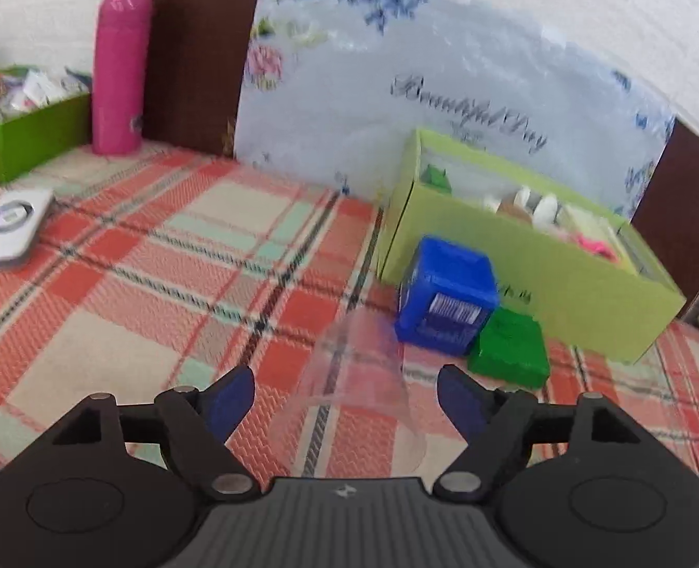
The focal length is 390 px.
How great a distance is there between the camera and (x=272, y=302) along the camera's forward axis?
0.255m

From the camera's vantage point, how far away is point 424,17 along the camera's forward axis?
30.7 centimetres

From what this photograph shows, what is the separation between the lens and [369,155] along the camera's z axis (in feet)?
1.313

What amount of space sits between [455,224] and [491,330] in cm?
7.9

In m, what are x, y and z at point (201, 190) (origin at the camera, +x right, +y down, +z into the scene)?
(-0.141, -0.088, 0.340)

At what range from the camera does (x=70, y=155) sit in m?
0.339

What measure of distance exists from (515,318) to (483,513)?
25.0cm

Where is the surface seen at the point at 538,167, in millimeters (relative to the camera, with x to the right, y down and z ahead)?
(207, -126, 373)

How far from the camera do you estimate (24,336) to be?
0.548 ft

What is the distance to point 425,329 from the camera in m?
0.246

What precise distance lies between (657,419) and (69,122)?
0.683 m

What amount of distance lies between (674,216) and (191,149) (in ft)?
2.059

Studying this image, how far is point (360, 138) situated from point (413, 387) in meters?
0.273

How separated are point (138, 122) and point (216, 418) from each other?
0.411 meters

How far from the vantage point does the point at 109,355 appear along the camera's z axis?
0.184m

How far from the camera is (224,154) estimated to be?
420 mm

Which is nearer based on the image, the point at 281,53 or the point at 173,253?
the point at 173,253

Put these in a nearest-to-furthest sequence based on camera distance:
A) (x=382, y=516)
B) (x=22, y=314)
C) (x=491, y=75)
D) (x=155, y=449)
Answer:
(x=382, y=516) < (x=155, y=449) < (x=22, y=314) < (x=491, y=75)

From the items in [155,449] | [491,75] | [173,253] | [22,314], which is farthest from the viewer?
[491,75]

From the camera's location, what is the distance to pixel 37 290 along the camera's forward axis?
0.637 ft

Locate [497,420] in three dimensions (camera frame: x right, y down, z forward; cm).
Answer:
(3.5, 3.3, 8.3)

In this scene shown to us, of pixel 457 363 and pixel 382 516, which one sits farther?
pixel 457 363
